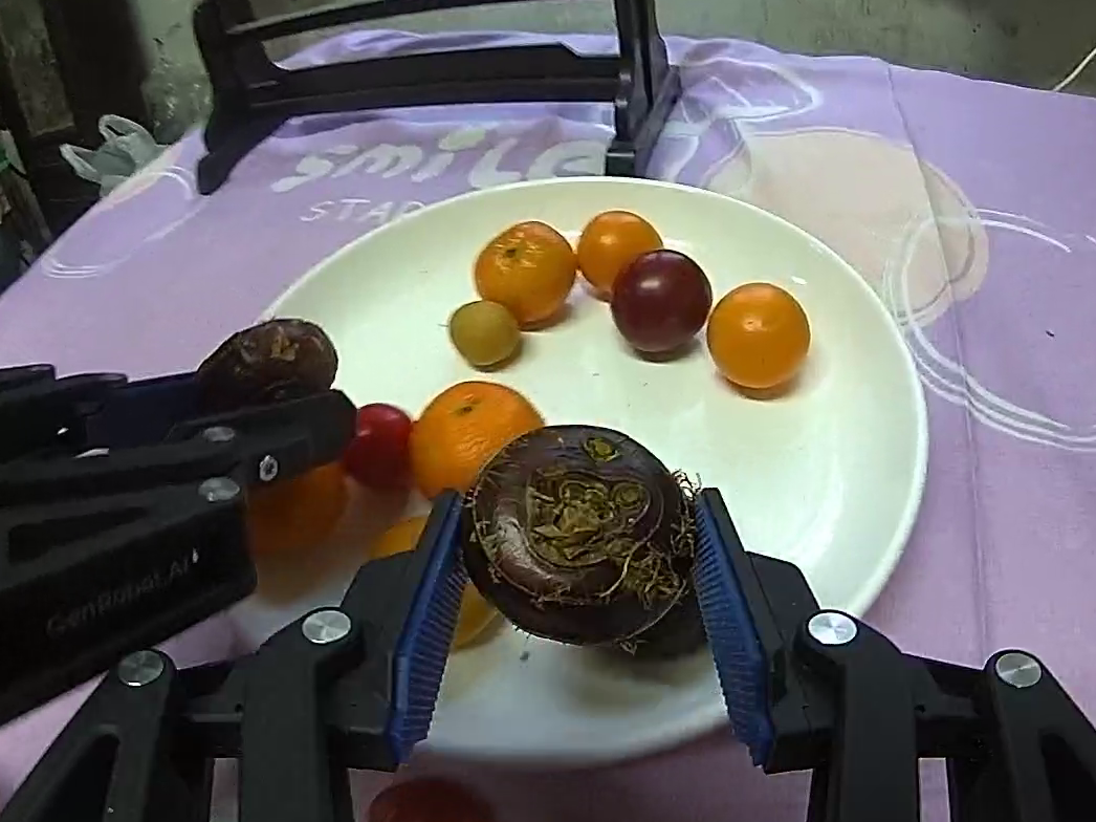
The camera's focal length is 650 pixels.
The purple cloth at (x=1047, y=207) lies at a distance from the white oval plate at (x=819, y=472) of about 22.9 cm.
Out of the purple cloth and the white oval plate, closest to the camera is the white oval plate.
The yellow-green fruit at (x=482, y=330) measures 2.7 cm across.
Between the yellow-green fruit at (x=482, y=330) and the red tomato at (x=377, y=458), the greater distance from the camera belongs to the yellow-green fruit.
